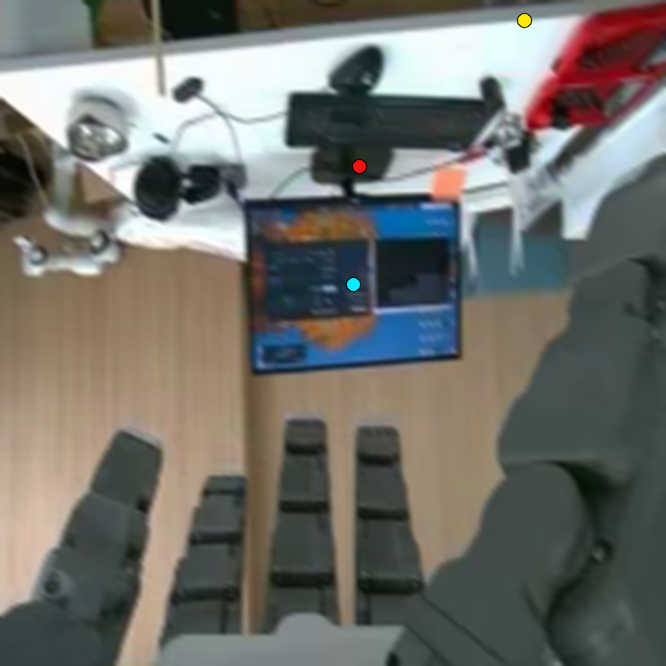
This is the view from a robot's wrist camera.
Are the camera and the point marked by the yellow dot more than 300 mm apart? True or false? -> true
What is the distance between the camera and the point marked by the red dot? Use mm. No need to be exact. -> around 1088 mm
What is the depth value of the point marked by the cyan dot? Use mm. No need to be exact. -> around 1082 mm
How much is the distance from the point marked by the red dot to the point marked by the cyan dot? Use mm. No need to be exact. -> around 230 mm
